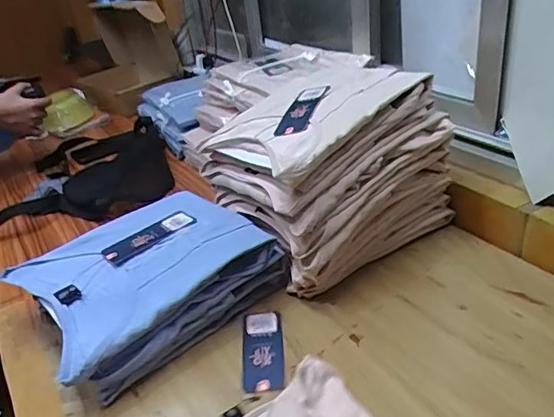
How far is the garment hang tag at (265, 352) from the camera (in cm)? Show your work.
Opposite edges: (262, 312), (262, 392)
True size ≈ 9.1 cm
Apparent size = 392 - 312 = 80 px
Focal length ≈ 510 px
Distance from the camera = focal length * true size / apparent size = 510 * 9.1 / 80 = 58.0 cm
